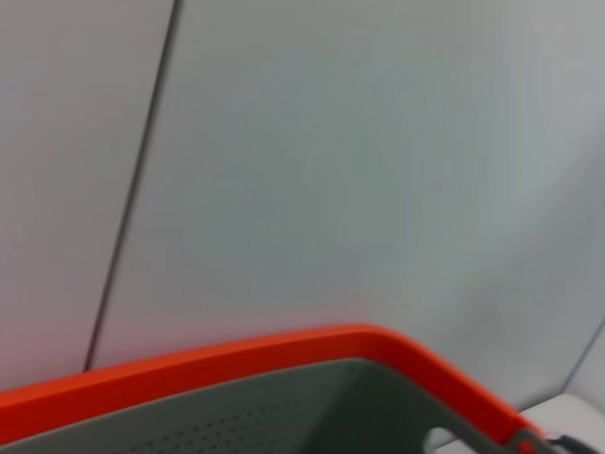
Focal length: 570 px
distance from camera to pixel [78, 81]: 0.225 metres
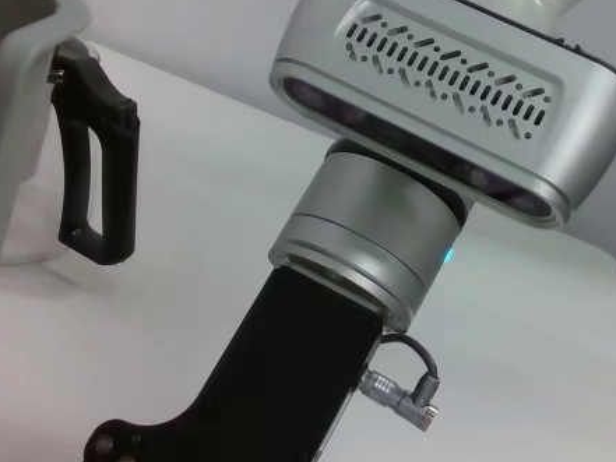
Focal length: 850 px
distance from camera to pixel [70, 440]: 0.370 metres
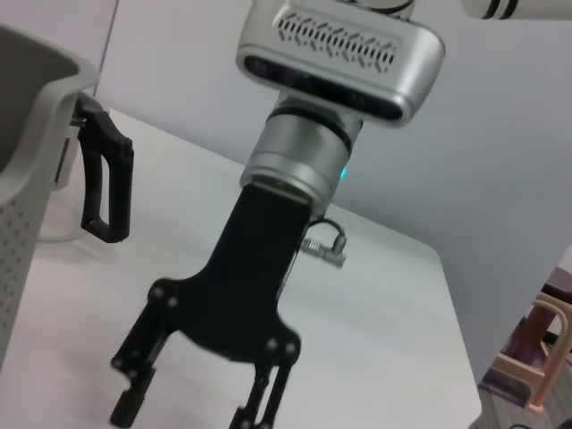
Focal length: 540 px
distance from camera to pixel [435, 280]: 0.717 metres
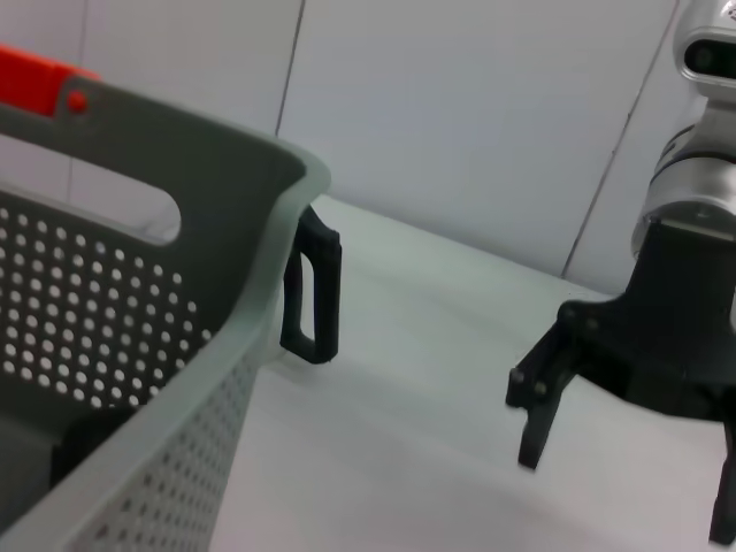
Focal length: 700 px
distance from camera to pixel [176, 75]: 0.608 metres
